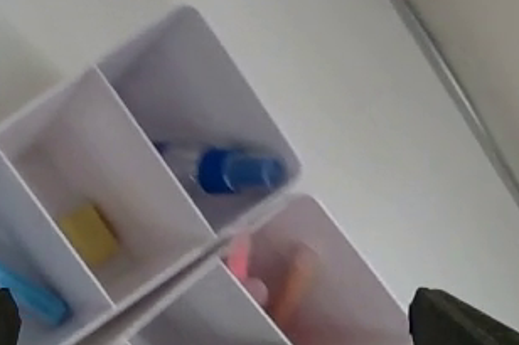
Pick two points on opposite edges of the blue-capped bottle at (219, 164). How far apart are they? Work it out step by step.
Real size ≈ 2.2 cm
Edges: (218, 195), (221, 148)
Size in pixels = √((221 − 218)² + (195 − 148)²) = 47 px
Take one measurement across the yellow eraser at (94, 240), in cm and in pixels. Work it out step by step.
Real size ≈ 3.3 cm
Edges: (74, 211), (107, 260)
Size in pixels = √((107 − 74)² + (260 − 211)²) = 59 px
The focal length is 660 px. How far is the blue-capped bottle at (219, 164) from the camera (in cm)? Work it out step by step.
Depth = focal length × real size ÷ size in pixels = 660 × 2.2 ÷ 47 = 30.9 cm
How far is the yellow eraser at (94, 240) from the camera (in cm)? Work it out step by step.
Depth = focal length × real size ÷ size in pixels = 660 × 3.3 ÷ 59 = 36.9 cm
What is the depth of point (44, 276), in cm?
34.5
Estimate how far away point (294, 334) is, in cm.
36.9
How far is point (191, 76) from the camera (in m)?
0.312
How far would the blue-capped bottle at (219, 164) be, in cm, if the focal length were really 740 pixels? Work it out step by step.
Depth = focal length × real size ÷ size in pixels = 740 × 2.2 ÷ 47 = 34.6 cm
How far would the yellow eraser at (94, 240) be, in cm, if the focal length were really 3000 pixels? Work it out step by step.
Depth = focal length × real size ÷ size in pixels = 3000 × 3.3 ÷ 59 = 167.8 cm
